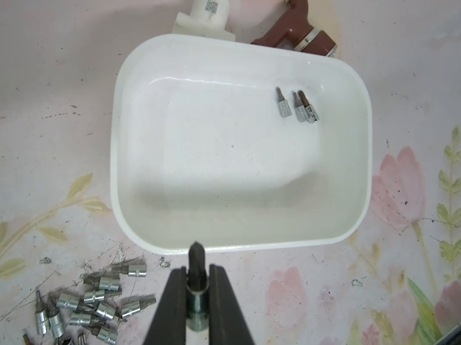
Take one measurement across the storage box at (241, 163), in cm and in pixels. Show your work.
Real span ≈ 16.3 cm
Opposite edges: (241, 43), (241, 250)
Span in pixels = 250 - 43 = 207 px
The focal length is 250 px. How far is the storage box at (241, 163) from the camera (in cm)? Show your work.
Depth = focal length * real span / span in pixels = 250 * 16.3 / 207 = 19.7 cm
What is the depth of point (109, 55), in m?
0.247
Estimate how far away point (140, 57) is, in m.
0.191
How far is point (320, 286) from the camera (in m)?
0.304
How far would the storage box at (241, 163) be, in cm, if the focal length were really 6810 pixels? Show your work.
Depth = focal length * real span / span in pixels = 6810 * 16.3 / 207 = 536.2 cm
